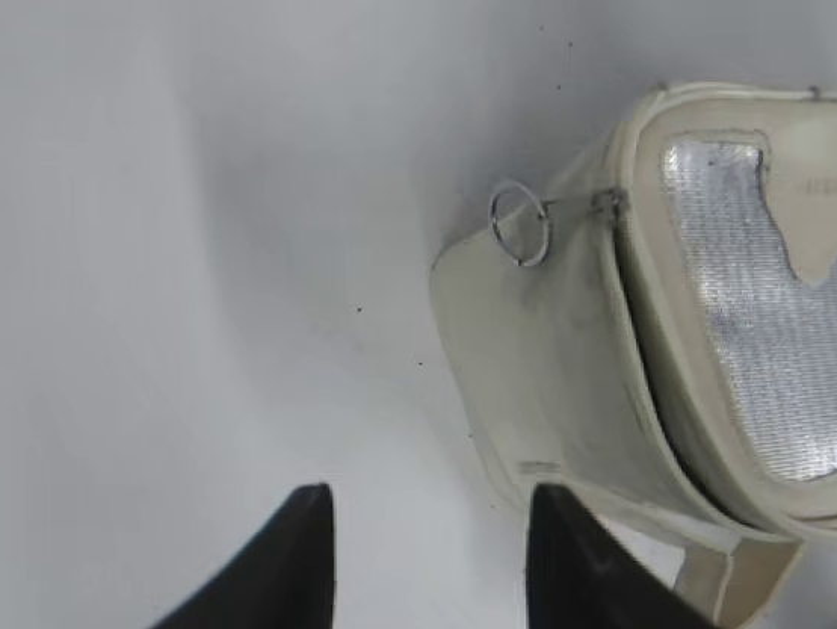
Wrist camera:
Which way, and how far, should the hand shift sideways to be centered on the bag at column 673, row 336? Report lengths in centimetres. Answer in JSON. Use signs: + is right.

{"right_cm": 7.0}

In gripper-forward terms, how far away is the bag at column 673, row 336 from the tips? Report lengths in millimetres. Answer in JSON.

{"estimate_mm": 100}

